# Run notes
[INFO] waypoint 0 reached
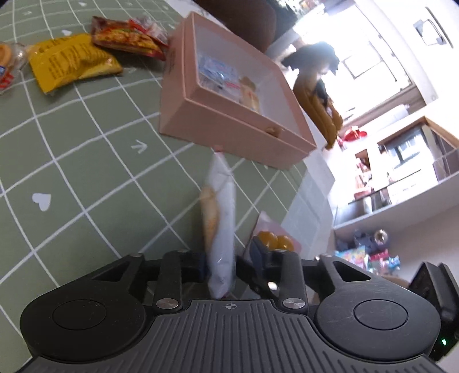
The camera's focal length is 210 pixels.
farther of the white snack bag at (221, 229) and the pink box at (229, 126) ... pink box
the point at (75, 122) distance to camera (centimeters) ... 14
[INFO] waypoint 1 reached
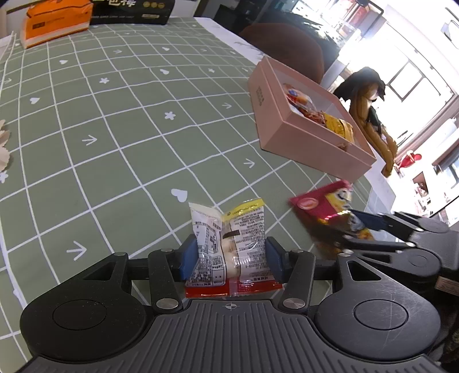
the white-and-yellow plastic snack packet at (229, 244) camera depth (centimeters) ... 15
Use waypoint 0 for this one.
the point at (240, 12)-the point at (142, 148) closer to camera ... point at (142, 148)
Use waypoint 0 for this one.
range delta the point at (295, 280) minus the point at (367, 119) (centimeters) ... -362
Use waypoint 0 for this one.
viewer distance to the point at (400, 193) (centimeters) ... 189
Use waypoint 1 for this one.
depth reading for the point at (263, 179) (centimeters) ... 25
